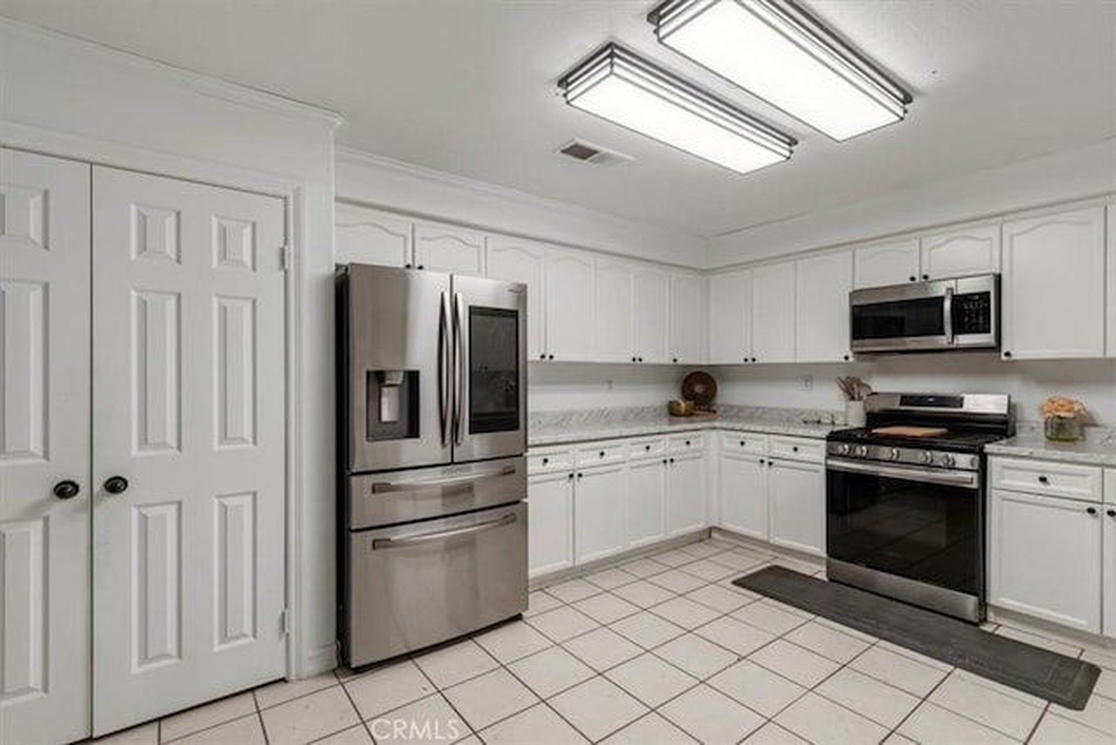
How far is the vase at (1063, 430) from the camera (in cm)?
299.2
